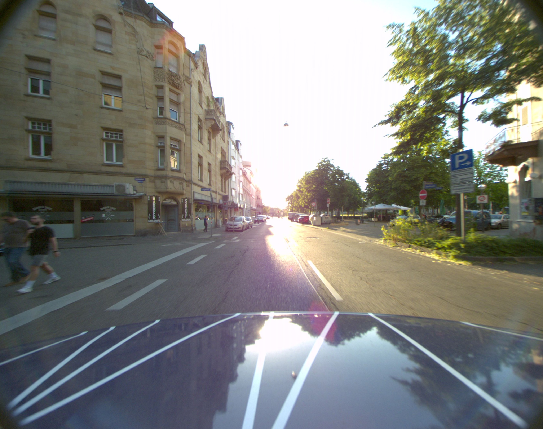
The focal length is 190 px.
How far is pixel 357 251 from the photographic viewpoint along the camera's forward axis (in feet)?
27.2

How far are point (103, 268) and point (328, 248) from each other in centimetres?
891

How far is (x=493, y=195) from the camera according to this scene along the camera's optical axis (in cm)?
3399

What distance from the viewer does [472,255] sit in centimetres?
605

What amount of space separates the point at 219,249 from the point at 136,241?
721 centimetres

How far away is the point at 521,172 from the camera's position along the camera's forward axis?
10500 millimetres

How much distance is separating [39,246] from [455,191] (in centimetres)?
1180

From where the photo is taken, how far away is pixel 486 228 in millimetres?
16512

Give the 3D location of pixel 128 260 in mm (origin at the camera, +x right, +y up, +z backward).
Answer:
(-5681, -1746, -7526)

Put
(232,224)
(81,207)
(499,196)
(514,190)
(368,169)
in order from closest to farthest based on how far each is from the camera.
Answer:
(514,190), (81,207), (232,224), (499,196), (368,169)

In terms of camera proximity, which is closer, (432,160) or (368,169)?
(432,160)

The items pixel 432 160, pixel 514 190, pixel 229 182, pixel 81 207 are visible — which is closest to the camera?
pixel 514 190

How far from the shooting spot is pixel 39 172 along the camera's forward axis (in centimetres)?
1176

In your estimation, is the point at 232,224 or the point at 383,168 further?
the point at 383,168

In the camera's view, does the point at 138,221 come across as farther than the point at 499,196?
No

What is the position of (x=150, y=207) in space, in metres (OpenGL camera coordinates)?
(-9.13, 0.66, -14.22)

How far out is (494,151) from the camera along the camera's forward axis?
1064 centimetres

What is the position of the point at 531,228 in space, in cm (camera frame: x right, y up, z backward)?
(1294, -60, -953)

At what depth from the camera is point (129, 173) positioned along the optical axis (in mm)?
13587

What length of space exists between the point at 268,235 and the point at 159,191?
9120 millimetres

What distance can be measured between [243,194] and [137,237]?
29.3 meters

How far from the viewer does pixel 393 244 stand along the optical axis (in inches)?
359

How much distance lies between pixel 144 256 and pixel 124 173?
340 inches
